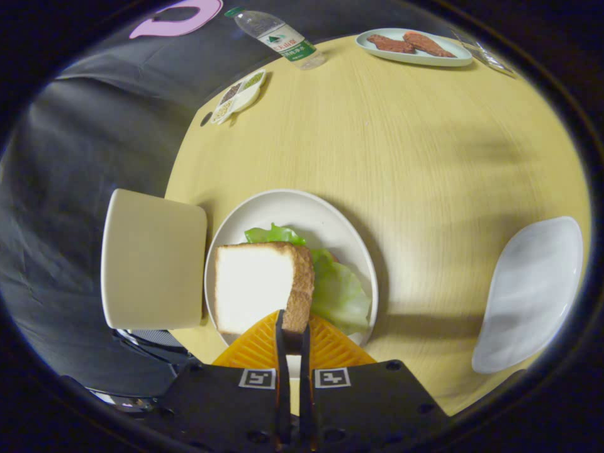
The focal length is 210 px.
Could you figure out which of the point at (195, 301) and the point at (388, 315) is farther away? Answer: point at (195, 301)
From the camera, how far is the point at (436, 190), in centimeters? Leave out the unit. Answer: 14.9
Distance to the point at (209, 133) exceeds distance to the point at (369, 248) by how much, in centimeters? Leave out the unit. Answer: 25.6
